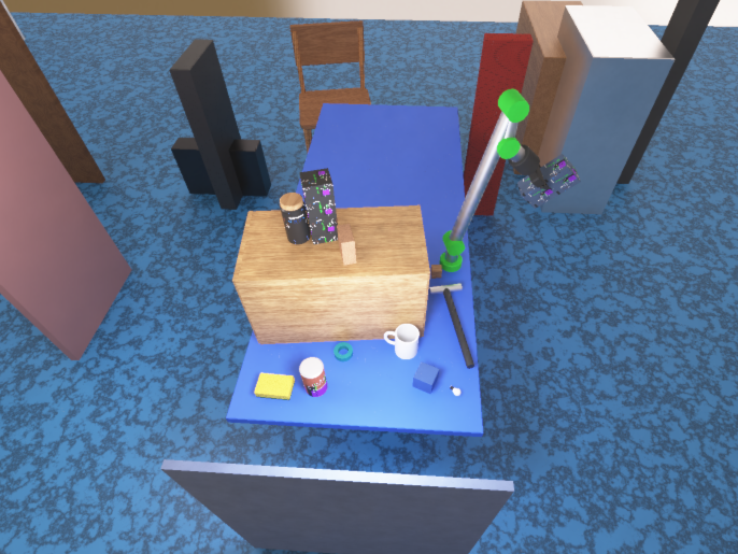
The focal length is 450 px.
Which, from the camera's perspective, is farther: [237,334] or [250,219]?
[237,334]

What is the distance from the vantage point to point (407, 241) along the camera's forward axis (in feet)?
4.181

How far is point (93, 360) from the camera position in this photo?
7.068 ft

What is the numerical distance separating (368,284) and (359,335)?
0.247 metres

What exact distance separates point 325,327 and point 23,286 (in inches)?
52.58

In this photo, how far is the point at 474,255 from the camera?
252.0 centimetres

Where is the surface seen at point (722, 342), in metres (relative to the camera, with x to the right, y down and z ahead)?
(1.711, 0.317, 2.080)

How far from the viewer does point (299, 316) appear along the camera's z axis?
52.04 inches

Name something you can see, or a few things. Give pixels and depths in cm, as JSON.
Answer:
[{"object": "jar", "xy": [295, 217], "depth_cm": 119.9}, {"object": "box", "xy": [320, 204], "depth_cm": 117.9}, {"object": "sponge", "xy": [274, 386], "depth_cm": 129.4}, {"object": "cube", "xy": [425, 378], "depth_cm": 126.1}]

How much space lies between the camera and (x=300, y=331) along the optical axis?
1.380 metres

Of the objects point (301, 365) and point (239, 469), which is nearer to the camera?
point (239, 469)

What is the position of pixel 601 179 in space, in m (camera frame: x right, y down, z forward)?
(1.340, -0.564, 2.519)

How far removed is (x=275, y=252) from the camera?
126.4 centimetres

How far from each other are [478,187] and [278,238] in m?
0.618

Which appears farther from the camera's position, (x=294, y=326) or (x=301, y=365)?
(x=294, y=326)

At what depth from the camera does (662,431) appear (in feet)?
5.935

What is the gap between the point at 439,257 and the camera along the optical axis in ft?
5.418

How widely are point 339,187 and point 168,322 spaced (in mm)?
1129
